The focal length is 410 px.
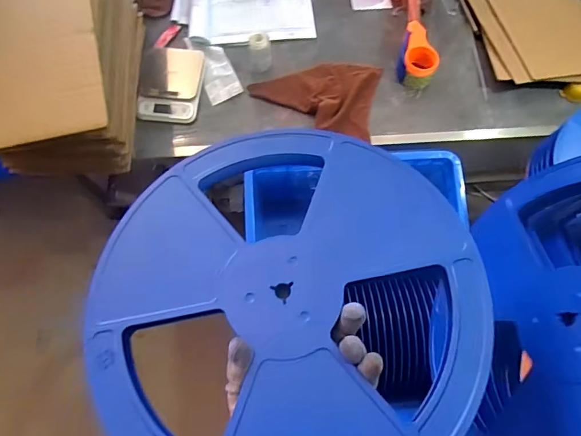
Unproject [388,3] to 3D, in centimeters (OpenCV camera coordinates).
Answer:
(26.5, -58.0, 109.8)

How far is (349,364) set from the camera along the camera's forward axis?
30.8 cm

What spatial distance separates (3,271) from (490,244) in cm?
145.9

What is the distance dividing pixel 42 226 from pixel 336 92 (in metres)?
1.106

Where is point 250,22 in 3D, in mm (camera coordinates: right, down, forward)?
(-106, -517, 1078)

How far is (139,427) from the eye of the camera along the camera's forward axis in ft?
0.969

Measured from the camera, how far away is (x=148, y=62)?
1.001 meters

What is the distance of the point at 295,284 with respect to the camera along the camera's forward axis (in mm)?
339

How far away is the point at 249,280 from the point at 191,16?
947 mm

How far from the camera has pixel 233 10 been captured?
1087 millimetres

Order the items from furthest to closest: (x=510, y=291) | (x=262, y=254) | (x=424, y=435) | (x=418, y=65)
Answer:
(x=418, y=65)
(x=510, y=291)
(x=262, y=254)
(x=424, y=435)

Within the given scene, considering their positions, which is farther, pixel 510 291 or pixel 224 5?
pixel 224 5

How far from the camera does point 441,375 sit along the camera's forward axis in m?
0.302

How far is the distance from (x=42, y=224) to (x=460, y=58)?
1412 millimetres

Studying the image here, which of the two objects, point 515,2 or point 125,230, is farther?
point 515,2

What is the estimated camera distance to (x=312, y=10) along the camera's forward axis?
1099mm

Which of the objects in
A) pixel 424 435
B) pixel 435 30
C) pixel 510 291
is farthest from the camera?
pixel 435 30

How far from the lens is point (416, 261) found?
342 mm

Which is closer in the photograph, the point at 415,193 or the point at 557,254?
the point at 415,193

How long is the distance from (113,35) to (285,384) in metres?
0.835

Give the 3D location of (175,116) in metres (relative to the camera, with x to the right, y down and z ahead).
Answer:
(-0.278, -0.245, 0.984)

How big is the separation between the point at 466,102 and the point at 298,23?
19.26 inches

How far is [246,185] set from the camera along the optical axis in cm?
90.5
